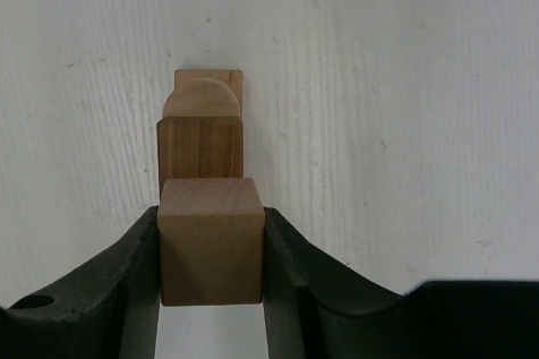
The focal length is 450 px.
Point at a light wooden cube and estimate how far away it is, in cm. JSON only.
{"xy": [211, 219], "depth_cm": 12.3}
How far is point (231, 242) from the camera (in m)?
0.124
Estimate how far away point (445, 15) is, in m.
0.197
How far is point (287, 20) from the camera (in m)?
0.200
